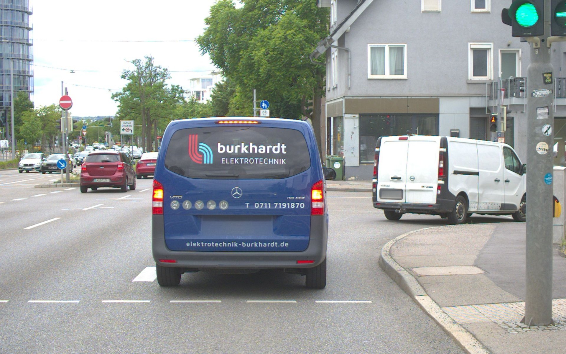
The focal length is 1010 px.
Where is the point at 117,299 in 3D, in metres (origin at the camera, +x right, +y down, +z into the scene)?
(-1.68, 1.29, 10.38)

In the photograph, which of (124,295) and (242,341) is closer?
(242,341)

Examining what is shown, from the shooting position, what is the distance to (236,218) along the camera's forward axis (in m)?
9.95

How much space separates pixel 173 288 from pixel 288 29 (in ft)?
159

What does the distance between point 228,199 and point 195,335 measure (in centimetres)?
184

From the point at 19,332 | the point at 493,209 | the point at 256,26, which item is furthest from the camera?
the point at 256,26

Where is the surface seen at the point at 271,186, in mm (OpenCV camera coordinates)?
(-96, 126, 9913)

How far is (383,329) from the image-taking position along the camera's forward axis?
28.9 feet

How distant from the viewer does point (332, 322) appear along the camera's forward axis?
9267 mm

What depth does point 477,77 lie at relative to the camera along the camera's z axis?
4358 centimetres

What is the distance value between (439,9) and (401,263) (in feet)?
105

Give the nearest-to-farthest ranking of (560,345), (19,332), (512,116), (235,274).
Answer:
(560,345) < (19,332) < (235,274) < (512,116)

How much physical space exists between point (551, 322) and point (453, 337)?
2.68 feet

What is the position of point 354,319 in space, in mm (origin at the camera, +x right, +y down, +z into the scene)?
(678, 1341, 9376)

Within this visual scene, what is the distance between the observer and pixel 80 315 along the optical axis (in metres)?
9.38

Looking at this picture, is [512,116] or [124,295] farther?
[512,116]

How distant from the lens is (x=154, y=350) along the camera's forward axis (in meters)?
7.87

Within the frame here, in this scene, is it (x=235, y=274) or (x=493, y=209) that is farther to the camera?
(x=493, y=209)

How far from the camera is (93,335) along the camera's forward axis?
332 inches

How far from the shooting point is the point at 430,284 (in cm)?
1098

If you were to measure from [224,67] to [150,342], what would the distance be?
54.8m

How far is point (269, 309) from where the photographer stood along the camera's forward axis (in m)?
9.87

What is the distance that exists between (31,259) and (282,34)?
45204mm
